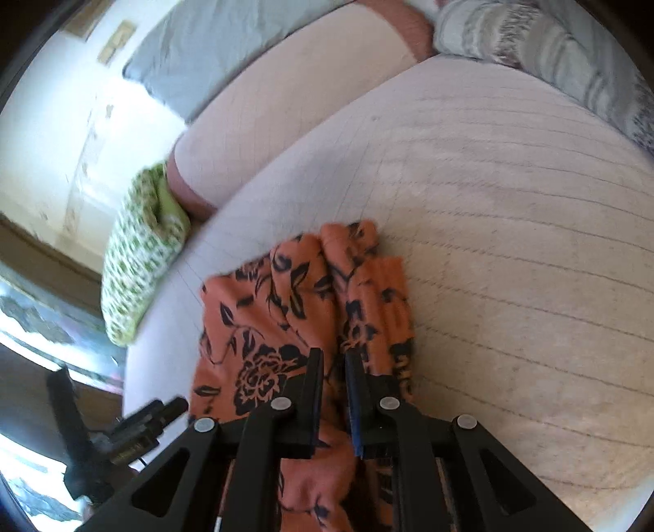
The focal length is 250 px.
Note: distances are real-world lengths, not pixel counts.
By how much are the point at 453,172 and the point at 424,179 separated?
0.03 metres

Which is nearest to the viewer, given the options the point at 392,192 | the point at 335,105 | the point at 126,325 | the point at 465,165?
the point at 465,165

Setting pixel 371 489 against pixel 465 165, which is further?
pixel 465 165

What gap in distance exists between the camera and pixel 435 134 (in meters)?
0.24

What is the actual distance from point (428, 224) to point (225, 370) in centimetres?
23.4

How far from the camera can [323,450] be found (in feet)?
0.38

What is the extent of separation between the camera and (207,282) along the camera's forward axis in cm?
28.2

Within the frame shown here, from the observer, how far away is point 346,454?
0.11 m

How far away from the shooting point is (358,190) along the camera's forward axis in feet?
0.92

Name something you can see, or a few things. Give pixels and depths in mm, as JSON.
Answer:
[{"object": "cloth", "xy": [278, 311], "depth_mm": 200}]

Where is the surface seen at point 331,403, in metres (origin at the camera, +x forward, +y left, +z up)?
(0.140, -0.001, -0.071)

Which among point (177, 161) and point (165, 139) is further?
point (165, 139)

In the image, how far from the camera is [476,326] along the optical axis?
15.1 cm

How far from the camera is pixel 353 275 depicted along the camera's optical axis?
0.551ft

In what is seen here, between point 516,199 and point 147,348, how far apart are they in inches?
31.59

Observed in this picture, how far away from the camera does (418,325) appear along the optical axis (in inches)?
7.01

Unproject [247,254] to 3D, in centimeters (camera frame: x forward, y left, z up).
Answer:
(37.2, 12.9, 5.0)

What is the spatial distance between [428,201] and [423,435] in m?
0.21
